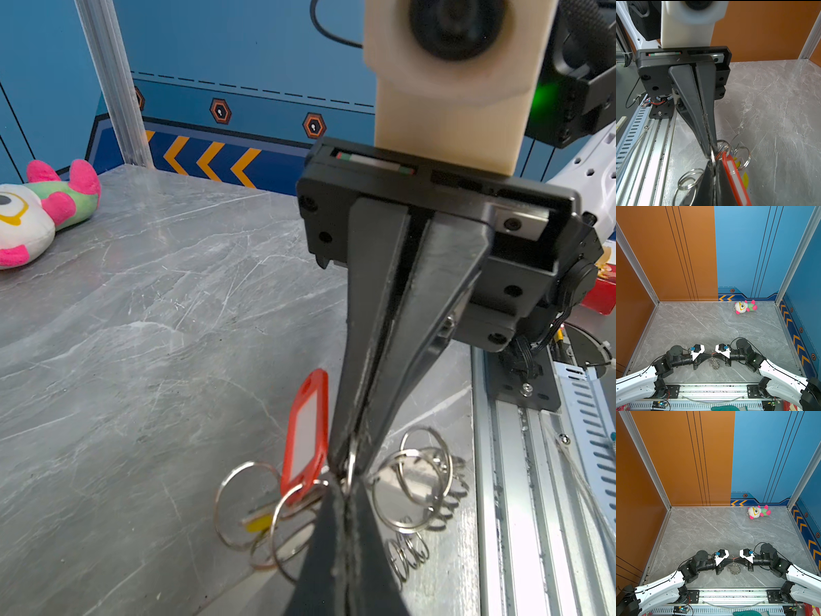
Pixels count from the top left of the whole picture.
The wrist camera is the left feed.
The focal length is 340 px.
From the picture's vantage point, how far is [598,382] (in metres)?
0.344

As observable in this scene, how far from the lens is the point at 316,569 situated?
0.065m

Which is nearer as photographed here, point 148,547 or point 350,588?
point 350,588

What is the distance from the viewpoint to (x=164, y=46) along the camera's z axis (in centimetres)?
67.2

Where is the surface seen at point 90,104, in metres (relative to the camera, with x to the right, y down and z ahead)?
(-0.417, -0.370, 0.717)

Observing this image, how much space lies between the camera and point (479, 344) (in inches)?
5.87

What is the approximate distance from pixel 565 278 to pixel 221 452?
0.337 metres

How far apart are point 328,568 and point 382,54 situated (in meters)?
0.101

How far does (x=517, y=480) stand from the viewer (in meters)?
0.276

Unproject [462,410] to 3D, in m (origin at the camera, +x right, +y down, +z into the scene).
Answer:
(0.152, 0.093, 0.324)

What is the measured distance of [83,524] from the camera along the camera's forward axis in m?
0.264

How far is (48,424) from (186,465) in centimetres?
12.9

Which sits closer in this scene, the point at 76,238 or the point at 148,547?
the point at 148,547

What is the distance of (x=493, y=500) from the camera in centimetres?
26.6

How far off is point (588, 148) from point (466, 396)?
0.244 metres

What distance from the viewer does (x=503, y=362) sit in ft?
1.161

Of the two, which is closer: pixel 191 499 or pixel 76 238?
pixel 191 499
